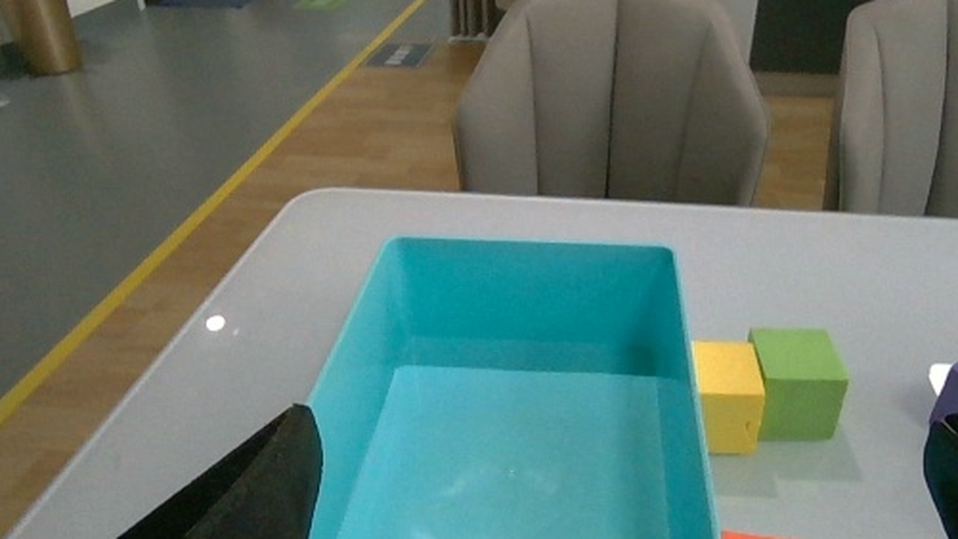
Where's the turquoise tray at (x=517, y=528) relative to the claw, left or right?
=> Left.
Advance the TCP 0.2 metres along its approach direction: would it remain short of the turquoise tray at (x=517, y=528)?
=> Yep.
